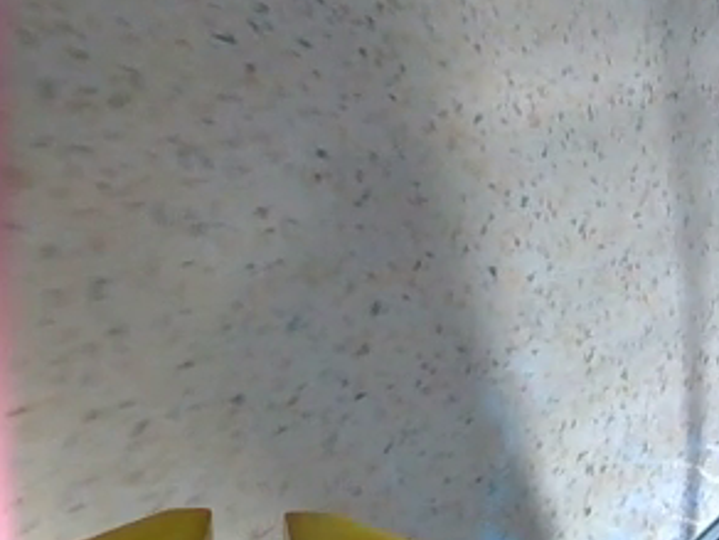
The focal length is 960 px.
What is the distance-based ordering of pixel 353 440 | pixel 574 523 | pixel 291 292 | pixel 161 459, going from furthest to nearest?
1. pixel 574 523
2. pixel 353 440
3. pixel 291 292
4. pixel 161 459

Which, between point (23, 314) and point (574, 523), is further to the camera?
point (574, 523)

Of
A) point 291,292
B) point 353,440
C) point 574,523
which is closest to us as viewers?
point 291,292

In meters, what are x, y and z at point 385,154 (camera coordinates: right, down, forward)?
(0.006, -0.028, 0.231)

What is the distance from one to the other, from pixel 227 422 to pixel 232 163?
0.06 m

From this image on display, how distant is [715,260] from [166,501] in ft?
0.91

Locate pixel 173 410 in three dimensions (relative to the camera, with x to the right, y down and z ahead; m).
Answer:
(-0.038, 0.028, 0.193)

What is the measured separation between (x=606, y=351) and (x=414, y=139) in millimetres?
135

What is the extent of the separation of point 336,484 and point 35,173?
0.378ft

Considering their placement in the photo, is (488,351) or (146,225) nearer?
(146,225)

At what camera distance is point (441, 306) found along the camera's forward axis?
260mm

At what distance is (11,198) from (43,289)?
0.02m

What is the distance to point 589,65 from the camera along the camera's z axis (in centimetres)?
29.8

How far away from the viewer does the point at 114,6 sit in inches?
6.51

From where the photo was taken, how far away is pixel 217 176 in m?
0.19

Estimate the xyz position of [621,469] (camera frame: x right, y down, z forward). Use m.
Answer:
(0.093, 0.071, 0.364)

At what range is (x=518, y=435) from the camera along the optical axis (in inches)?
11.91

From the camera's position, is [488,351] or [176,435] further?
[488,351]

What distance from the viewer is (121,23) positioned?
16.7cm

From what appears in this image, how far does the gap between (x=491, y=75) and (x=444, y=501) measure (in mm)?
118

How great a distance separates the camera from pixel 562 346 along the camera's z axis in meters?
0.31

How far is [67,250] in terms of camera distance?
0.17m

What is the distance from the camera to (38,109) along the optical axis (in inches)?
6.19
